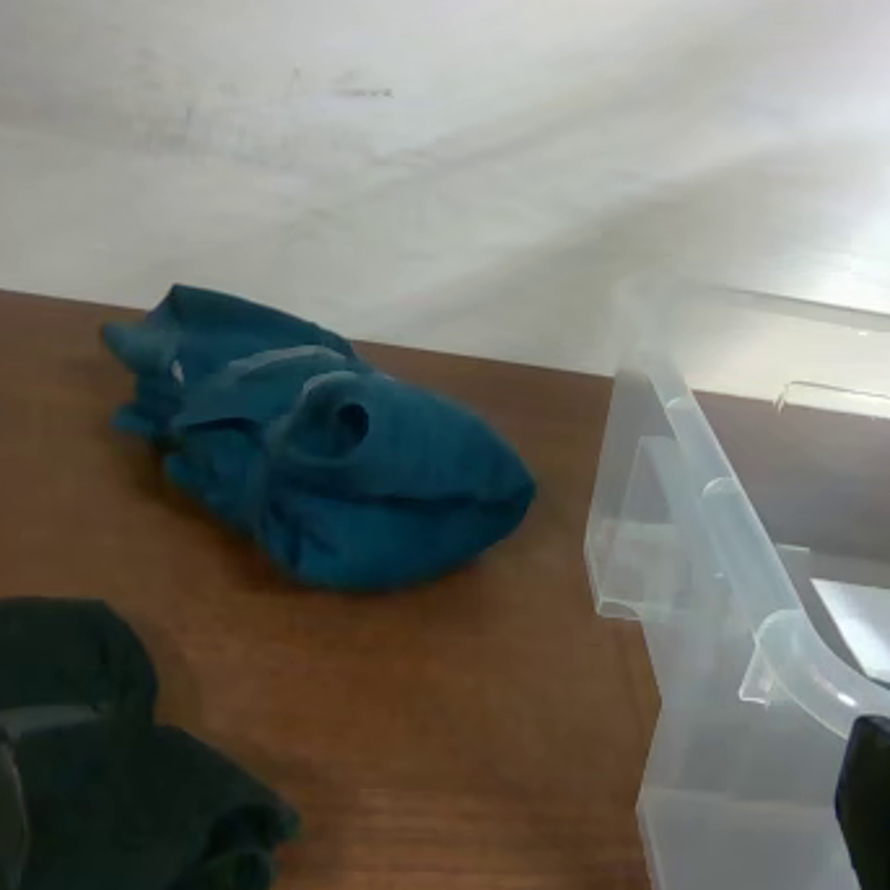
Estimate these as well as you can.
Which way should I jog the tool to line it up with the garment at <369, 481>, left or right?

left

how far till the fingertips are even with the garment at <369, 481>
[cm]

25.0 centimetres

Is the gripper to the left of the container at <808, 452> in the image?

yes

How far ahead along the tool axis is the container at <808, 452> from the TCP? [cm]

32.1 centimetres

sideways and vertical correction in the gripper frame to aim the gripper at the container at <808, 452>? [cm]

right by 18.9 centimetres, down by 11.1 centimetres

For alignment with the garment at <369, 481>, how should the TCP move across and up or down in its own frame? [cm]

left by 3.0 centimetres, down by 9.1 centimetres

